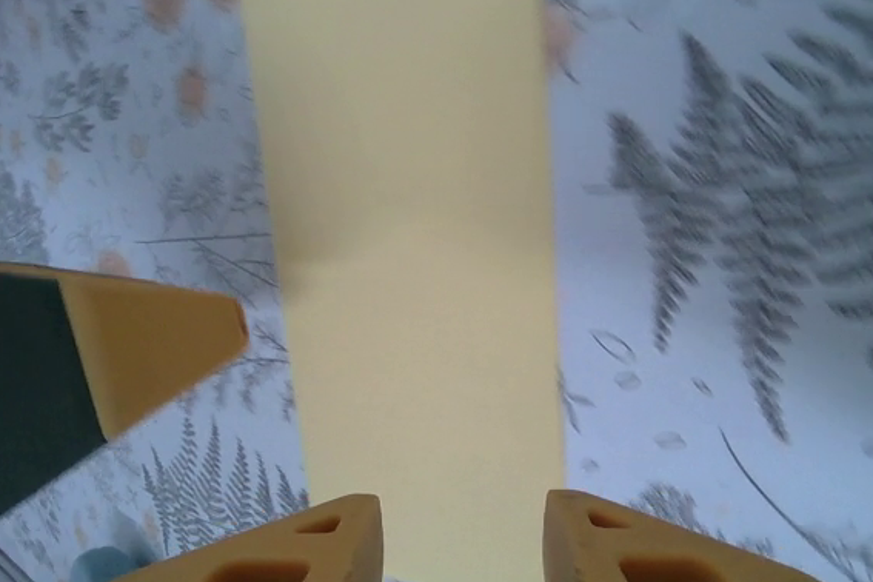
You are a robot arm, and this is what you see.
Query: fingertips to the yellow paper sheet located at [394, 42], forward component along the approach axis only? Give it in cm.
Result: Estimated 9.8 centimeters.
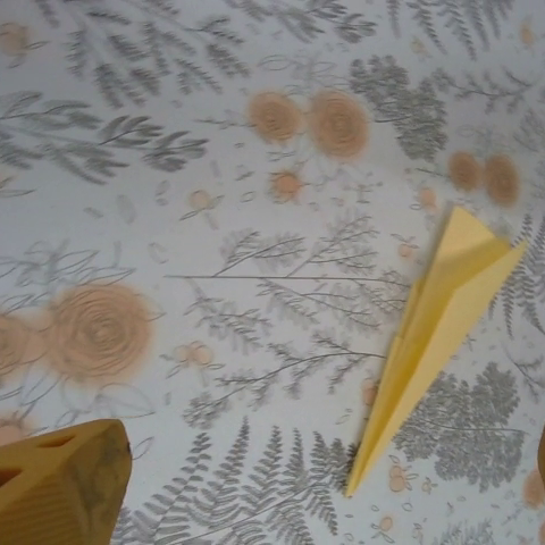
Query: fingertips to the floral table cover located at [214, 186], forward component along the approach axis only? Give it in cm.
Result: Estimated 15.5 centimeters.
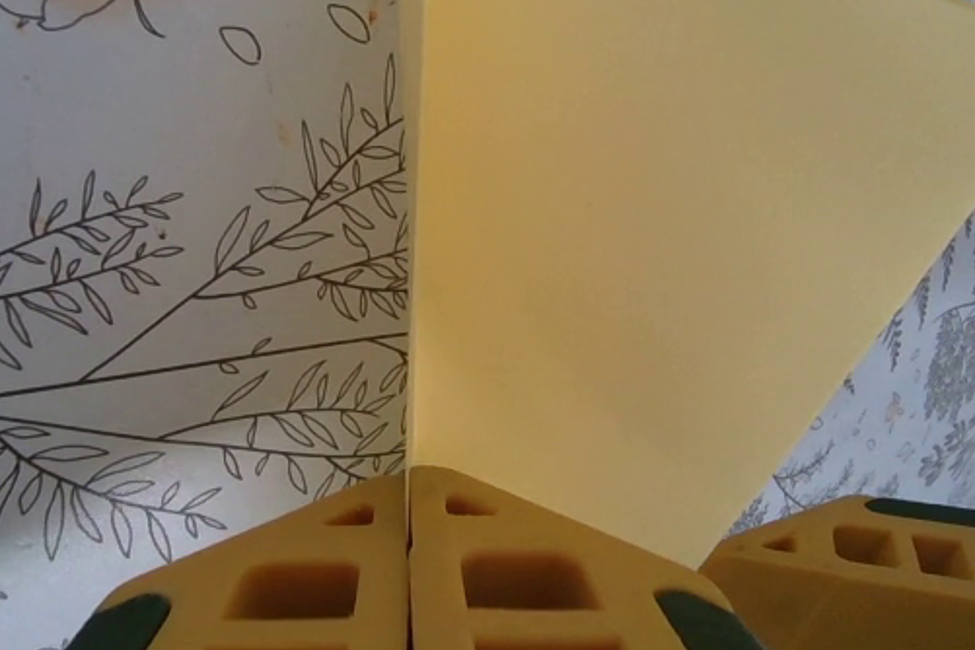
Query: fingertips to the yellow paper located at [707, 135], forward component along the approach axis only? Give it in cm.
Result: Estimated 4.5 centimeters.
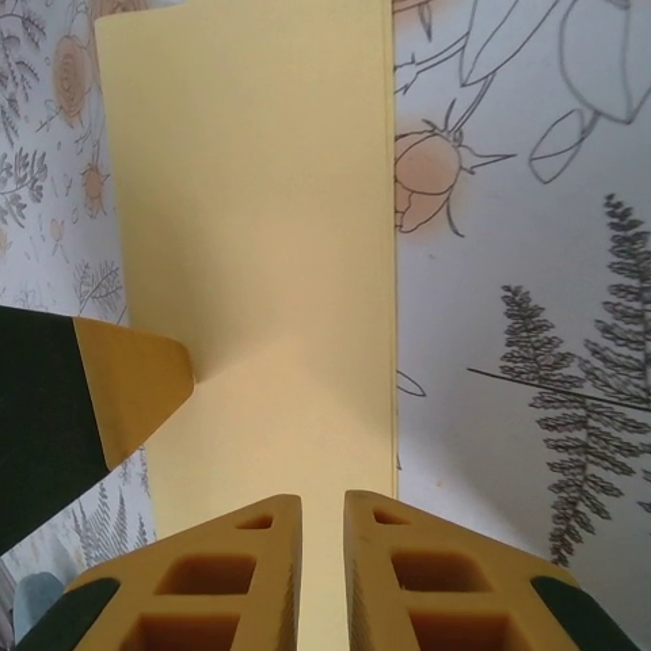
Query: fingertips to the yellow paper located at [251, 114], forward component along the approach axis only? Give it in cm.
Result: Estimated 5.9 centimeters.
